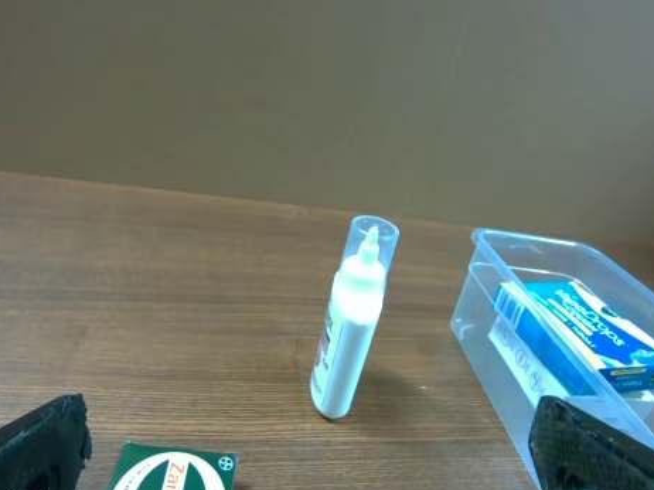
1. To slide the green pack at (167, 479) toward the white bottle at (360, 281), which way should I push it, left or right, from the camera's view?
right
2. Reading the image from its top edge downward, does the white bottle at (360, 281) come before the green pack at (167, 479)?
yes
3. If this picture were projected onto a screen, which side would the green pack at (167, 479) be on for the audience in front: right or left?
left
